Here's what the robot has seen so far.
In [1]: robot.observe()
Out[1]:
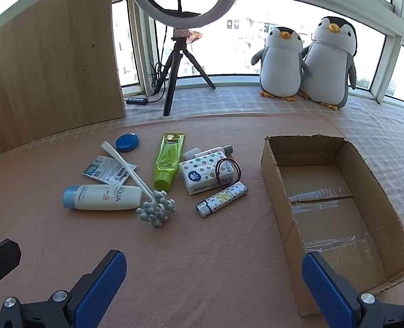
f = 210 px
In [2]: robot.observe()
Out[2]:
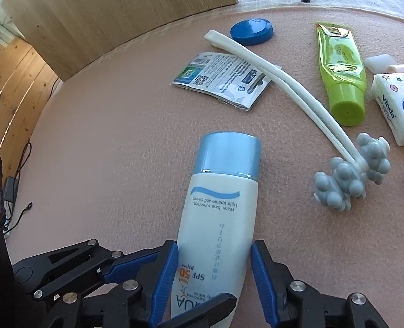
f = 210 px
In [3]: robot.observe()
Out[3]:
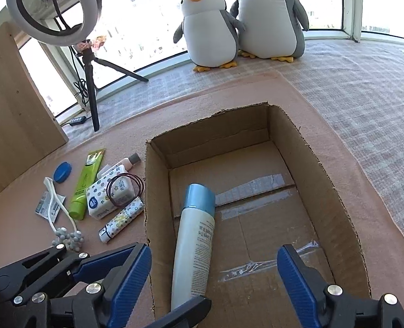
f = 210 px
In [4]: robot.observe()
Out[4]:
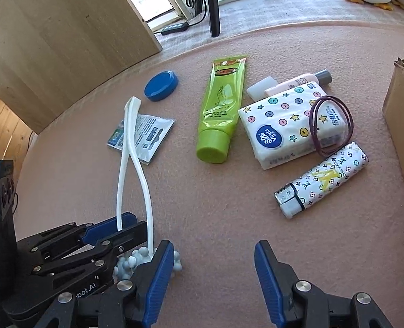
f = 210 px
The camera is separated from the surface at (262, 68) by 0.220 m.
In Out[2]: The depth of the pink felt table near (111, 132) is 0.249 m.
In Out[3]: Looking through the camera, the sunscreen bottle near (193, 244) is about 0.187 m away.
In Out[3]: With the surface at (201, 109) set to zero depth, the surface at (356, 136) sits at -0.116 m.
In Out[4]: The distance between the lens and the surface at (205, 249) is 0.161 m.
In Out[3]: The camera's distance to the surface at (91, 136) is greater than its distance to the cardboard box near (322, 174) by 0.273 m.
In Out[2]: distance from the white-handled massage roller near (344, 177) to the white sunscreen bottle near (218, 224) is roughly 0.071 m
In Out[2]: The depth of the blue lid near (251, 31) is 0.199 m.
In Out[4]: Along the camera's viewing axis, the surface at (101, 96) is 0.387 m out.
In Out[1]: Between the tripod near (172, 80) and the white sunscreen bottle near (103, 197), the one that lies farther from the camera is the tripod.
